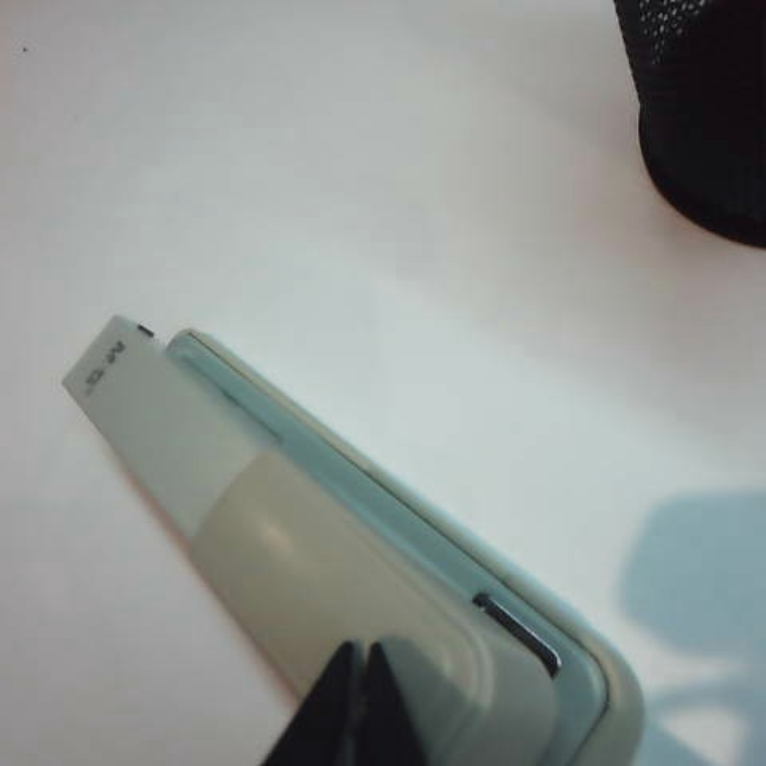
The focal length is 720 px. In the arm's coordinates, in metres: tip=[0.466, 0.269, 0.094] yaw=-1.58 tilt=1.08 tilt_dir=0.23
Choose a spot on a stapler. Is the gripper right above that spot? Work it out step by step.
Stapler: at (340, 560)
Where the gripper would land: (393, 670)
Offset right in the image ≈ -0.012 m
Offset up in the image ≈ 0.017 m
Image right, in the arm's axes = (cos(yaw), sin(yaw)) = (cos(-1.58), sin(-1.58)) = (-0.009, -1.000)
Image up, in the arm's axes = (-sin(yaw), cos(yaw)) = (1.000, -0.009)
Move = offset right · image right + offset up · image up = -0.012 · (-0.009, -1.000) + 0.017 · (1.000, -0.009) = (0.017, 0.012) m
Target = tip + move = (0.466, 0.269) + (0.017, 0.012) = (0.483, 0.281) m
Distance to move = √(0.017² + 0.012²) = 0.021 m
Lined up (within 0.02 m)? 0.021 ≥ 0.02, so no
